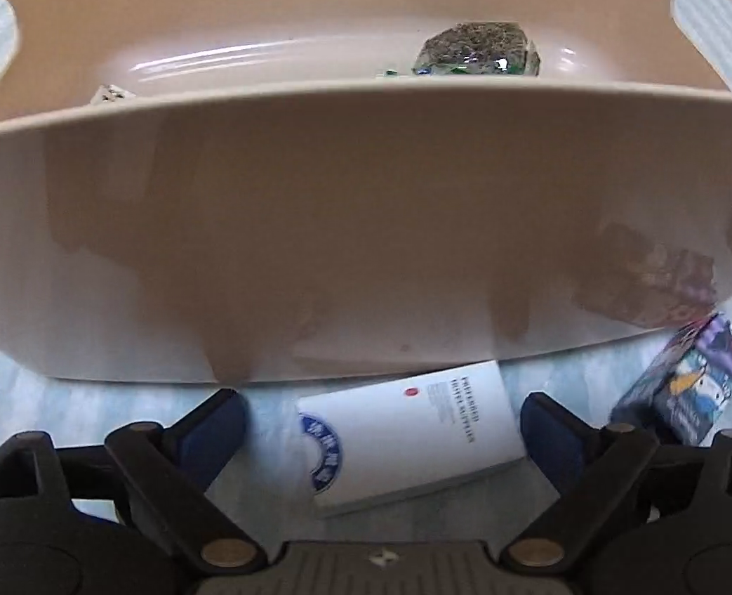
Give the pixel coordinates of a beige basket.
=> [354, 208]
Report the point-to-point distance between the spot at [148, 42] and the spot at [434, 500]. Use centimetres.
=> Just about 24.2 cm.
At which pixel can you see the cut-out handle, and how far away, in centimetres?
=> I can't see the cut-out handle here.
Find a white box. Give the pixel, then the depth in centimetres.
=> [411, 436], 13.7 cm
